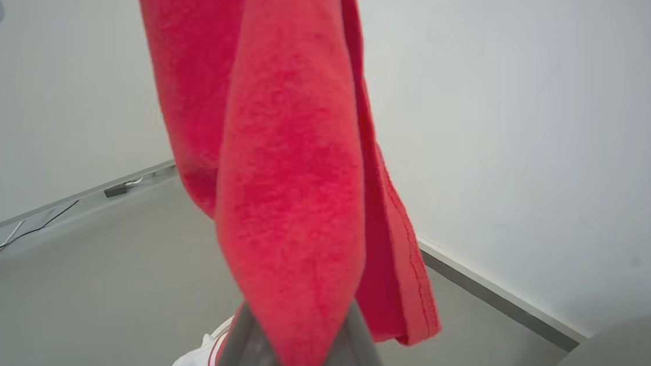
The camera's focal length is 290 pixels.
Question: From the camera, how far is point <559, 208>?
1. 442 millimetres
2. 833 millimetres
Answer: 1

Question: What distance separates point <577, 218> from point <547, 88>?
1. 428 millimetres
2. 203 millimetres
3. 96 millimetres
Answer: 2

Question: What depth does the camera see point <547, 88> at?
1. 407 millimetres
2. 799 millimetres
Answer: 1

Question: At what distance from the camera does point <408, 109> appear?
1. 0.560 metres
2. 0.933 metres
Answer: 1

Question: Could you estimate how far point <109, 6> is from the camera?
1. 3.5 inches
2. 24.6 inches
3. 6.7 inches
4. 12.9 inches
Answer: 2

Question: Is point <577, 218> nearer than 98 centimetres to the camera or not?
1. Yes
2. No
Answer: 1

